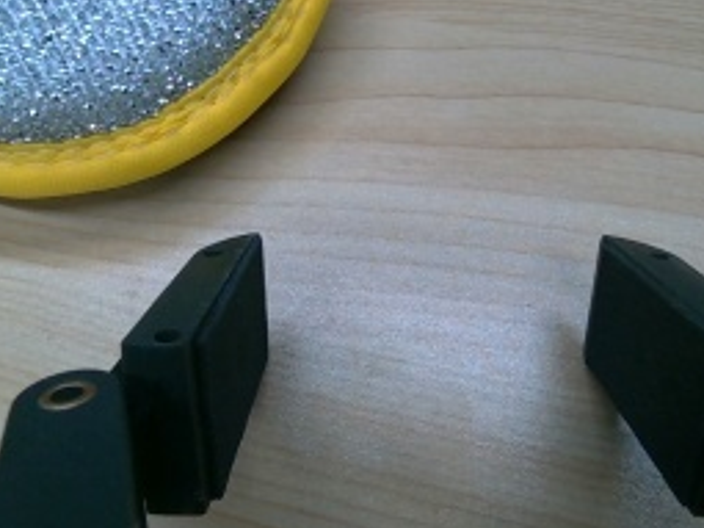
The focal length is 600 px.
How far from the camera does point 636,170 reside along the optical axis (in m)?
0.127

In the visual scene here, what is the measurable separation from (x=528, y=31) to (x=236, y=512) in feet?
0.415

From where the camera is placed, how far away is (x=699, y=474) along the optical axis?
6.8 cm

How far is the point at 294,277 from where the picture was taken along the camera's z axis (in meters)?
0.119

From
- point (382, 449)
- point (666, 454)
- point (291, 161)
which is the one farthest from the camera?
point (291, 161)

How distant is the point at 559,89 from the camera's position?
138 millimetres

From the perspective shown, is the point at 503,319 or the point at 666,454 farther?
the point at 503,319

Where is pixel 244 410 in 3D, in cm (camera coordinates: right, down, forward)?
(-1.5, 2.0, 8.3)

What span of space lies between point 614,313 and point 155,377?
0.063 meters

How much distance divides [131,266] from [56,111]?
3.1 cm

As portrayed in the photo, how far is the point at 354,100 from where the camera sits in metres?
0.139

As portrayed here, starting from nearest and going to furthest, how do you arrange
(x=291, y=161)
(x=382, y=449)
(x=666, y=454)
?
(x=666, y=454)
(x=382, y=449)
(x=291, y=161)

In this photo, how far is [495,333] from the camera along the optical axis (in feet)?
0.365

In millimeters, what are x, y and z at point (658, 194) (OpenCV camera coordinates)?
(65, -15, 124)

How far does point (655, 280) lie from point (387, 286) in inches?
2.03

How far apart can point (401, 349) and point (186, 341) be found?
0.173ft

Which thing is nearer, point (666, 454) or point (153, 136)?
point (666, 454)

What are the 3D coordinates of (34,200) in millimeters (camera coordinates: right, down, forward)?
(-67, -13, 129)

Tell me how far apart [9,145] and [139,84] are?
0.026m

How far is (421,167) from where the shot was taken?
12.9cm

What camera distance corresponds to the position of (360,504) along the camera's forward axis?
99 millimetres

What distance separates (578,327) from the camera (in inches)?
4.38

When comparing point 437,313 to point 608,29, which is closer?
point 437,313
